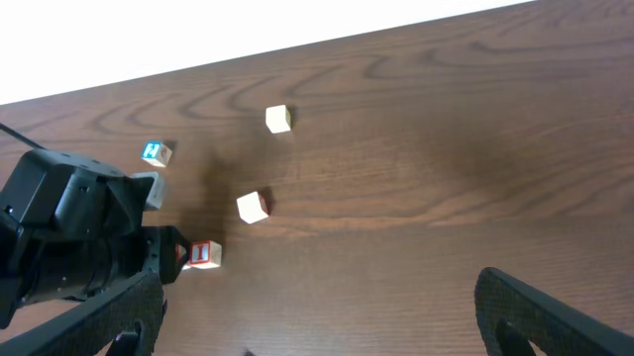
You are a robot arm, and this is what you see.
Question: The red-edged block near (x=206, y=254) — depth? Give it in mm. Return JSON.
Answer: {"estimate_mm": 416}

Question: In three-dimensional space, how far apart are point (x=426, y=53) and the red-edged block near (x=206, y=254)? Give it in mm. Return JSON.
Answer: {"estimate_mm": 445}

Question: Which one is closer up, point (x=549, y=170) or point (x=426, y=53)? Return JSON.
Answer: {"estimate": "point (x=549, y=170)"}

Question: In terms of depth, which comes first from the camera: point (x=46, y=96) or point (x=627, y=177)? Return JSON.
Answer: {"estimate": "point (x=627, y=177)"}

